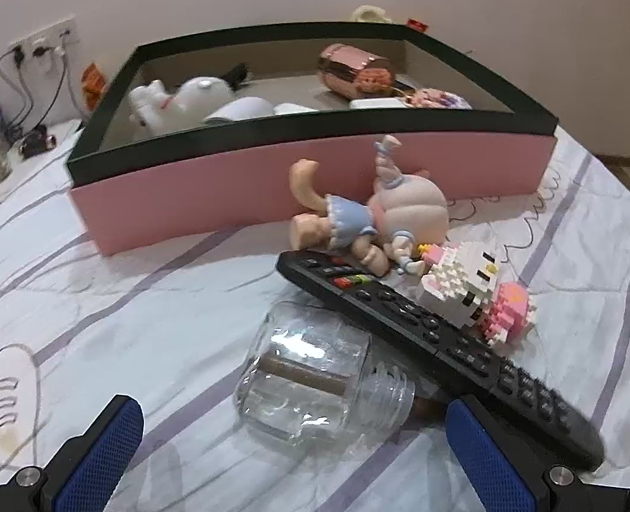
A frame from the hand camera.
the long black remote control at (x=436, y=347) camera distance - 0.11 meters
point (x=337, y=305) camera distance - 0.13 meters
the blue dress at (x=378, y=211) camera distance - 0.17 meters
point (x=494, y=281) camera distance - 0.14 meters
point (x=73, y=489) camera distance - 0.06 meters
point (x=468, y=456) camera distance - 0.09 meters
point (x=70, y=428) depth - 0.11 meters
